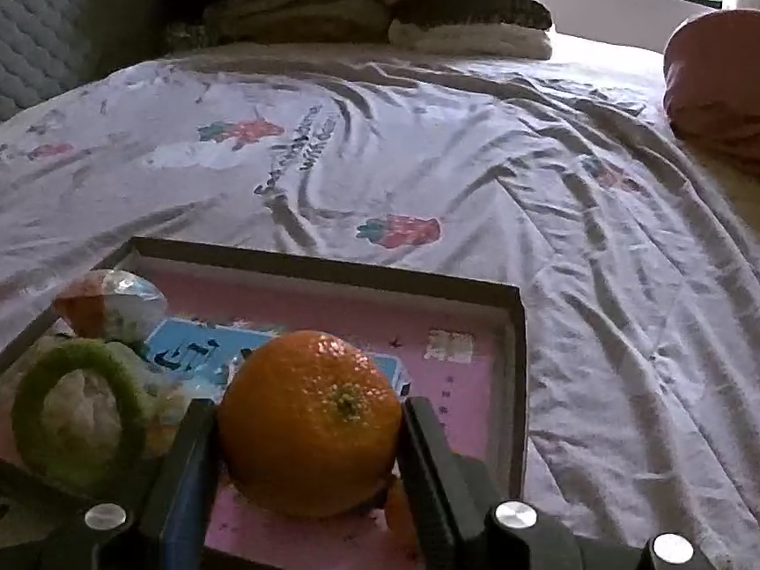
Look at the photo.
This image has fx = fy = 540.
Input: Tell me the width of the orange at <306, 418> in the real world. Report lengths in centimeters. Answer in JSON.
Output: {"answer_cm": 3.7}
